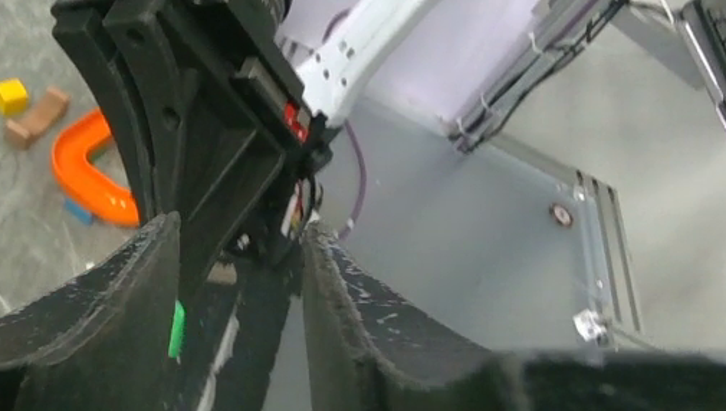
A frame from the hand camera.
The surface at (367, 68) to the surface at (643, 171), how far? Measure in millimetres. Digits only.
788
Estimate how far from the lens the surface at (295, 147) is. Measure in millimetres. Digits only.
272
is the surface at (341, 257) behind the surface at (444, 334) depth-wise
yes
